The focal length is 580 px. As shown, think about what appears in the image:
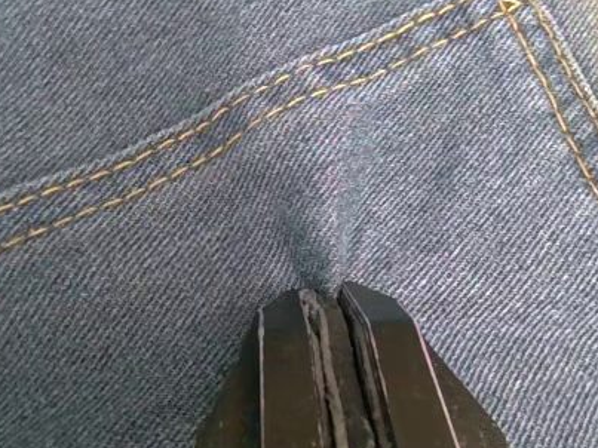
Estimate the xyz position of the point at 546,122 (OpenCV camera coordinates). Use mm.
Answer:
(46, -19, 111)

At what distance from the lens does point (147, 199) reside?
0.09 m

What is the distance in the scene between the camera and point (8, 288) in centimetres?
8.6

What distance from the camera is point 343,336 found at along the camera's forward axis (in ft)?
0.25

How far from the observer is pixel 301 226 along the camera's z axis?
9.7 centimetres

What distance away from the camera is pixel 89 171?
9.3 centimetres

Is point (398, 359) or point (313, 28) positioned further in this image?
point (313, 28)

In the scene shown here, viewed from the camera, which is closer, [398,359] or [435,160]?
[398,359]

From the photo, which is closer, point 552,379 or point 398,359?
point 398,359

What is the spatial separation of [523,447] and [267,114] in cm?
6.9

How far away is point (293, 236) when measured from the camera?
0.317 ft

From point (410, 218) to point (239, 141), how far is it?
0.03m

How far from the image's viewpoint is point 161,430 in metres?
0.08

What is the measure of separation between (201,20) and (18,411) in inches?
2.82

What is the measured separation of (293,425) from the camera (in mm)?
60

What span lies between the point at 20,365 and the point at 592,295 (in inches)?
3.76

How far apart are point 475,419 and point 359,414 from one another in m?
0.01

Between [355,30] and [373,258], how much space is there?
1.70 inches

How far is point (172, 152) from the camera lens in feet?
0.32

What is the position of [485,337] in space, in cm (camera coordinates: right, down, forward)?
(3.2, 2.0, 10.0)

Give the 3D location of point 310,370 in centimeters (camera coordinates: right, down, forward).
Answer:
(0.1, 1.7, 6.7)
